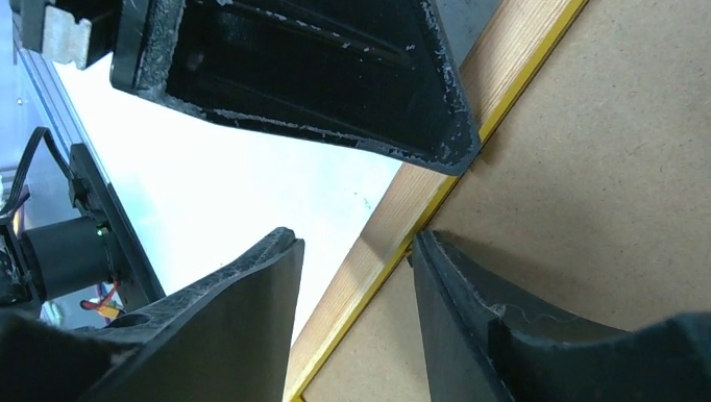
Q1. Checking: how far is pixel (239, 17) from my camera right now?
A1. About 9.1 cm.

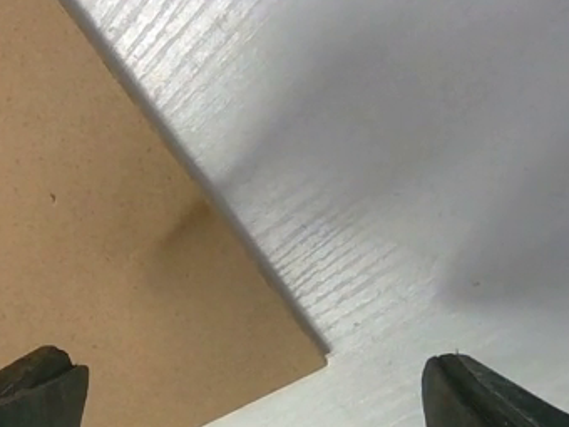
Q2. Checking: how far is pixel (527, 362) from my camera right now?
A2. About 16.7 cm.

